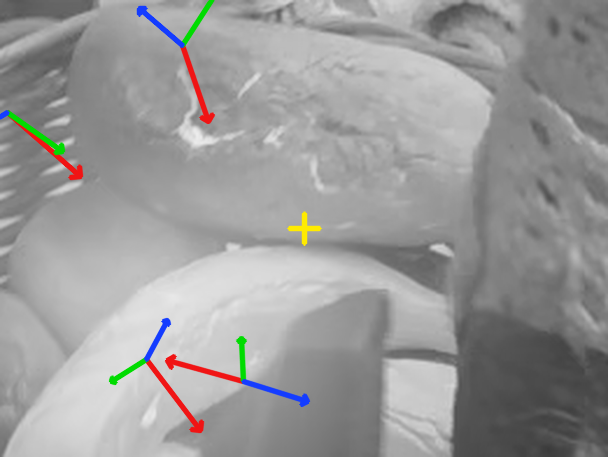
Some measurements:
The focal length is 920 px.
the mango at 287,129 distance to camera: 8.1 inches
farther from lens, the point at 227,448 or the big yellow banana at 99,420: The big yellow banana at 99,420
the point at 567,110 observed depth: 2.6 inches
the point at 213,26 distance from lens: 8.5 inches
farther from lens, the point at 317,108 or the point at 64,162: The point at 64,162
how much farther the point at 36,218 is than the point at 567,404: 6.3 inches
